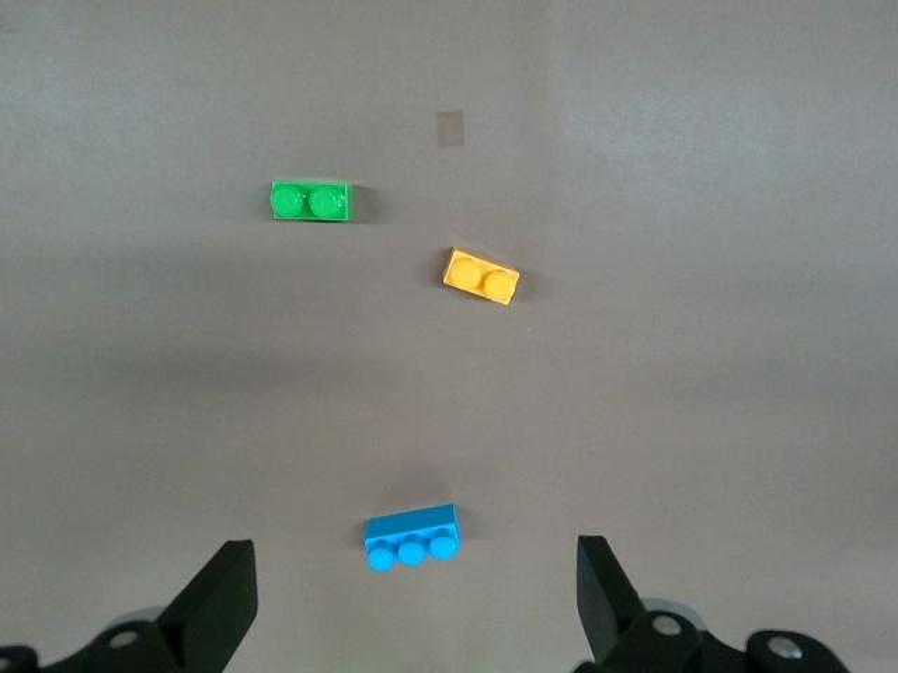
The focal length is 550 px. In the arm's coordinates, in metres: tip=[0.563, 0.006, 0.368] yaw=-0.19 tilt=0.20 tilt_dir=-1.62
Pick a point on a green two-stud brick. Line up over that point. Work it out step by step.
Green two-stud brick: pixel (323, 202)
Going straight down, the gripper lands at: (431, 298)
Gap right in the picture ~ -0.085 m
Gap up in the picture ~ 0.093 m
Picture right, in the arm's axes = (cos(yaw), sin(yaw)) = (cos(-0.19), sin(-0.19)) = (0.982, -0.189)
Picture up, in the arm's axes = (-sin(yaw), cos(yaw)) = (0.189, 0.982)
Move = gap right * picture right + gap up * picture up = -0.085 * (0.982, -0.189) + 0.093 * (0.189, 0.982) = (-0.066, 0.107) m
New position = tip + move = (0.563, 0.006) + (-0.066, 0.107) = (0.497, 0.113) m
Length of the move = sqrt((-0.066)**2 + 0.107**2) = 0.126 m
Lined up already (within 0.02 m)? 0.126 >= 0.02, so no
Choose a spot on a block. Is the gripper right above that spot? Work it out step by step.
Block: pixel (410, 536)
Going straight down, the gripper lands at: (431, 298)
Gap right in the picture ~ -0.028 m
Gap up in the picture ~ -0.237 m
Picture right, in the arm's axes = (cos(yaw), sin(yaw)) = (cos(-0.19), sin(-0.19)) = (0.982, -0.189)
Picture up, in the arm's axes = (-sin(yaw), cos(yaw)) = (0.189, 0.982)
Move = gap right * picture right + gap up * picture up = -0.028 * (0.982, -0.189) + (-0.237) * (0.189, 0.982) = (-0.072, -0.227) m
New position = tip + move = (0.563, 0.006) + (-0.072, -0.227) = (0.491, -0.221) m
Length of the move = sqrt((-0.072)**2 + (-0.227)**2) = 0.238 m
Lined up (within 0.02 m)? 0.238 >= 0.02, so no
